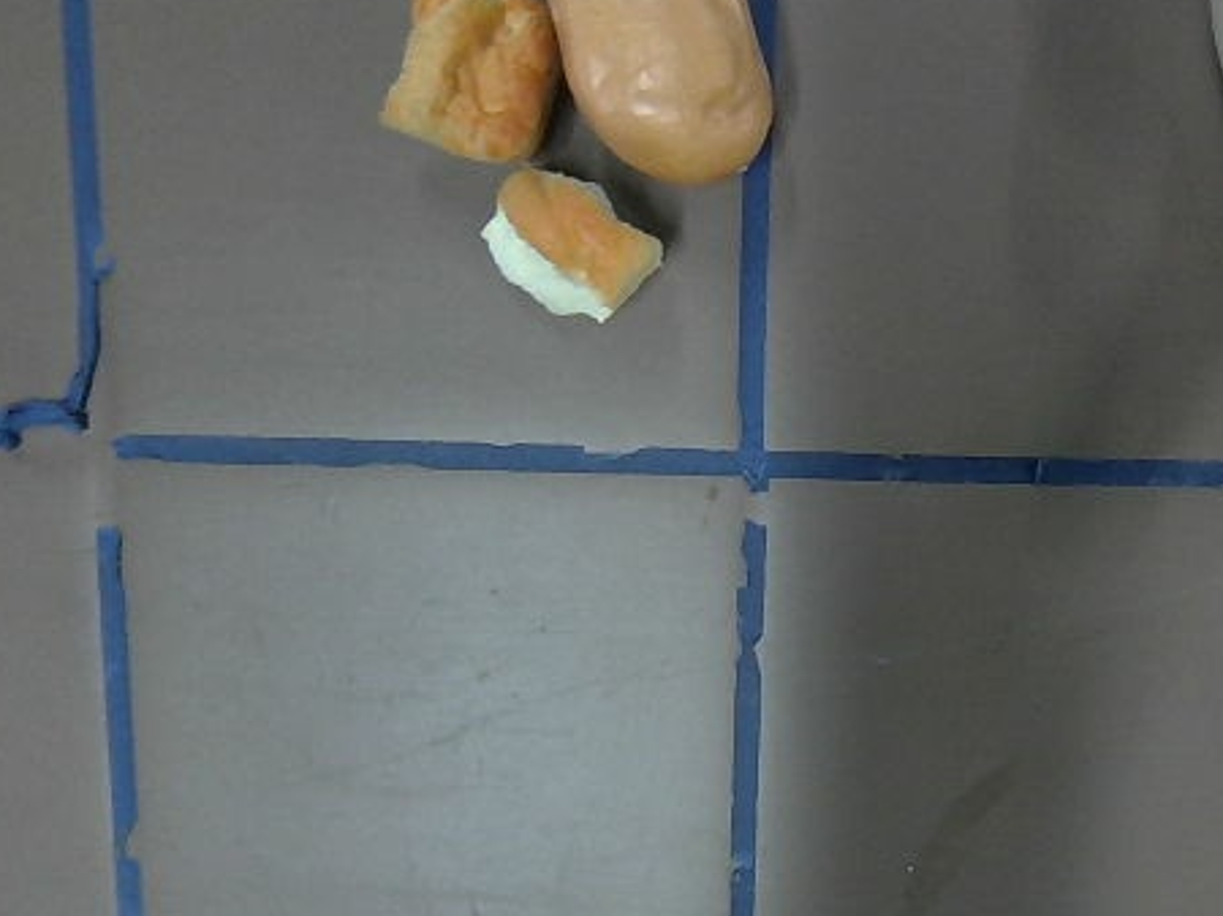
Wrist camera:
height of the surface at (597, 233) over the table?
4.2 centimetres.
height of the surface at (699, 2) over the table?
5.4 centimetres.
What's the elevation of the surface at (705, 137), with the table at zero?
4.6 centimetres.
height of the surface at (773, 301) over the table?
0.0 centimetres.
